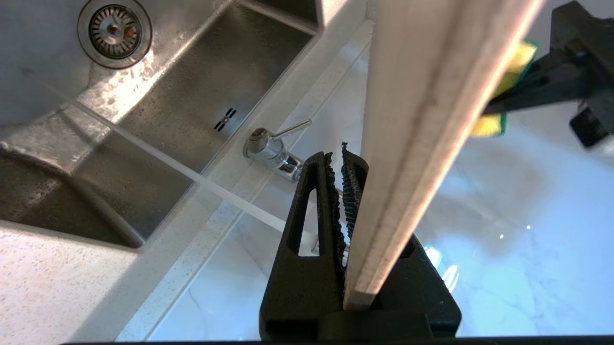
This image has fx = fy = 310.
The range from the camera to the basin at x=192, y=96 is 56.6 centimeters.
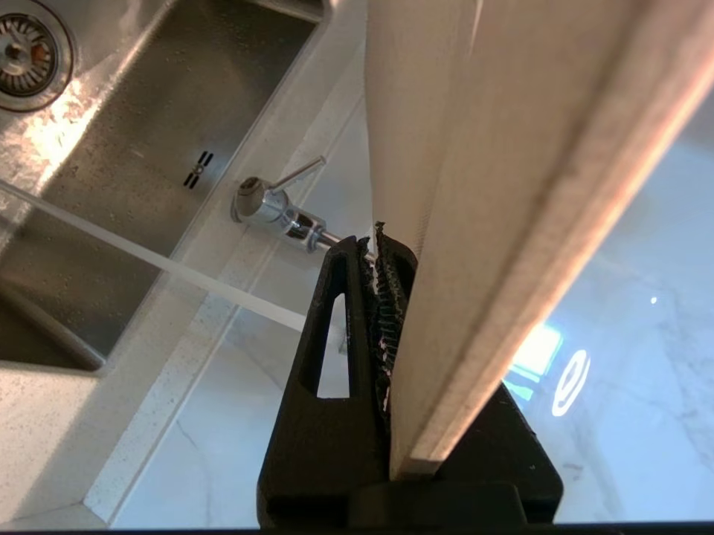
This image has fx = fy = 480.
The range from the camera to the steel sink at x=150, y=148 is 56.8 centimeters.
